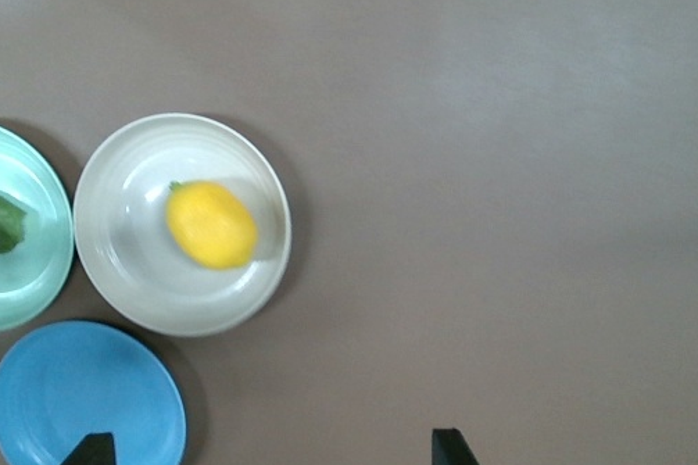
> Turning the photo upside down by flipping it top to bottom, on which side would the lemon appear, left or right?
left
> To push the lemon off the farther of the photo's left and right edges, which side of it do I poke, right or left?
left
